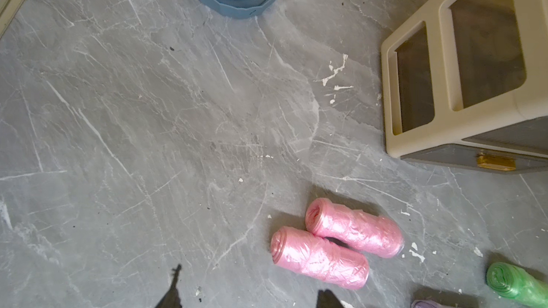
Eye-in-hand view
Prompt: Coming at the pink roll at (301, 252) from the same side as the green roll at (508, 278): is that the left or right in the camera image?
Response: Right

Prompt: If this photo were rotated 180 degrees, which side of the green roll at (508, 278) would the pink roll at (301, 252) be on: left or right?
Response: Right

